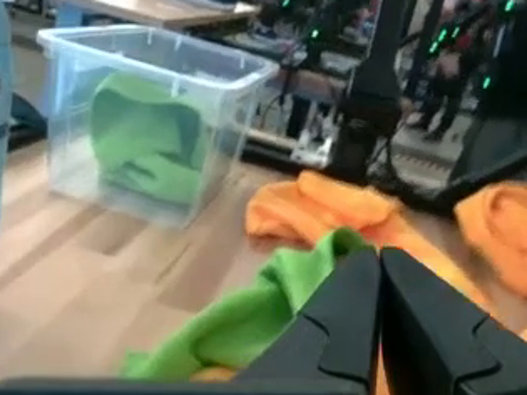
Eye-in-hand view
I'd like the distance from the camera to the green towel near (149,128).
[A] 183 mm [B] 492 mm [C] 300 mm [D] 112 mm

[B]

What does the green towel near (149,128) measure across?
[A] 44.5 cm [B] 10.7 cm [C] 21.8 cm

[B]

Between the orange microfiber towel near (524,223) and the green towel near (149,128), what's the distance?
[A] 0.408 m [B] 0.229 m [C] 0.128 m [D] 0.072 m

[A]

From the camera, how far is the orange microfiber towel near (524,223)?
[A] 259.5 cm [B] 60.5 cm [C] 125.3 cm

[B]

